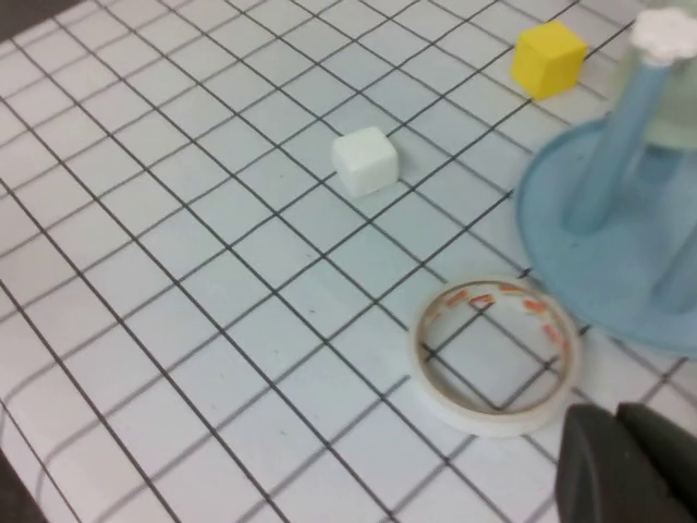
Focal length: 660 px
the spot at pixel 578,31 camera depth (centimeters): 51.5
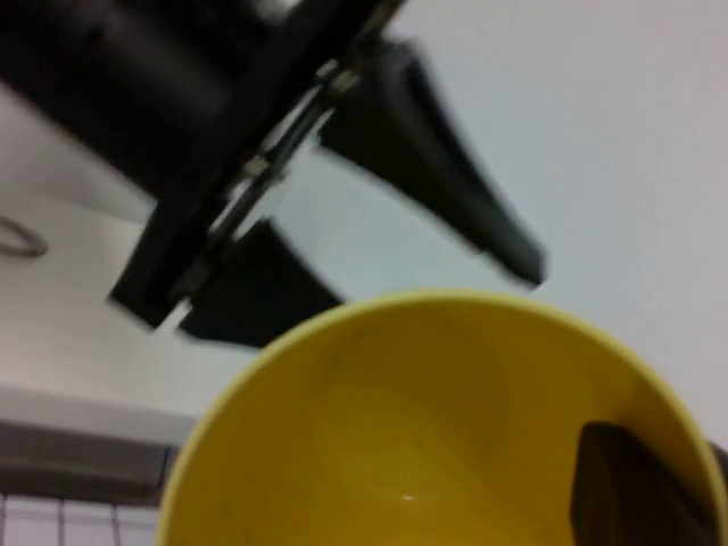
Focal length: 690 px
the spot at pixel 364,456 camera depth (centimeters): 14.8
